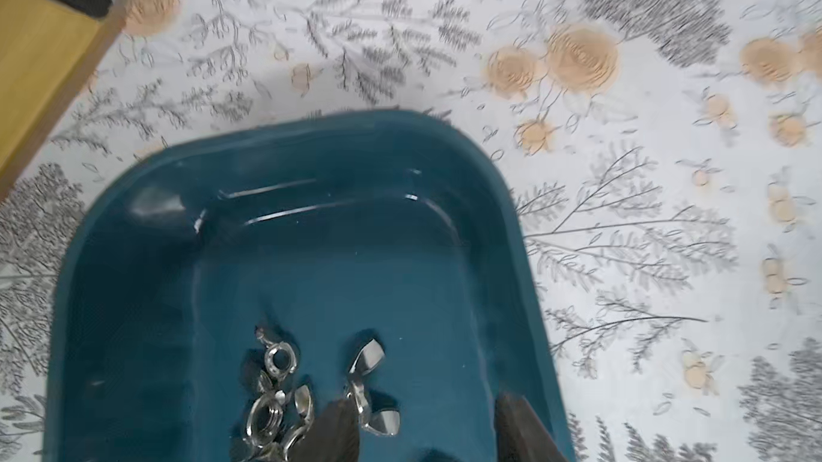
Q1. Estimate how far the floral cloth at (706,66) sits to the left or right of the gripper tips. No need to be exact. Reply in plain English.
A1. That's 0.16 metres right.

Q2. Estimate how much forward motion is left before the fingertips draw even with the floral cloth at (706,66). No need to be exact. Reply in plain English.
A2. 0.16 metres in the pointing direction.

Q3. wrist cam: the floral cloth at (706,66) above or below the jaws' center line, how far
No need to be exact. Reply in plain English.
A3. Should be 0.04 metres up.

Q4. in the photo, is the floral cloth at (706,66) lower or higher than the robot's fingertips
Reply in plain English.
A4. The floral cloth at (706,66) is higher in the photo.

